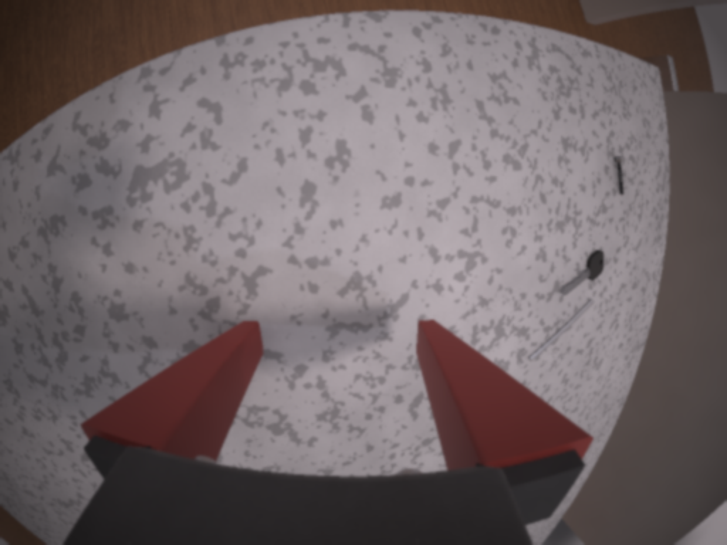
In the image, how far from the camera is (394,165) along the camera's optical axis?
12.1cm

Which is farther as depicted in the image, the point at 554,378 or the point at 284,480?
the point at 554,378

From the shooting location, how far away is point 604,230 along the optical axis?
0.174 metres

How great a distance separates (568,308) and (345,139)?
0.598 ft

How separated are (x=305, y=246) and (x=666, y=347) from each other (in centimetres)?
80.9

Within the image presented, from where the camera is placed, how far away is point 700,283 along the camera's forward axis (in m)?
0.354

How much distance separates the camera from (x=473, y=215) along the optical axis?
5.45 inches

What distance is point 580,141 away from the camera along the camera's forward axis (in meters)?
0.146

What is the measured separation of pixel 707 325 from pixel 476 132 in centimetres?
70.0

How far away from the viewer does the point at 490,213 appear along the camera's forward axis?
0.463ft

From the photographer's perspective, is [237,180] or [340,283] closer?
[237,180]

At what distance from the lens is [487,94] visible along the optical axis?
12.2cm

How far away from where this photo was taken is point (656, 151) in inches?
6.95

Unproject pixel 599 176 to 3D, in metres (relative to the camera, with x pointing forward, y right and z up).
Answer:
(0.159, 0.157, 0.064)

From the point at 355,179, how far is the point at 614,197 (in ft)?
0.627

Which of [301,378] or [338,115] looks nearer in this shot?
[338,115]

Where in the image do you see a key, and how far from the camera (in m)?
[587, 273], 0.175 m

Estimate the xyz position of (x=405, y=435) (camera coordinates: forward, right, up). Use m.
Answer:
(0.172, 0.026, -0.100)

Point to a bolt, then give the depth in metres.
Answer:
[619,176], 0.161 metres
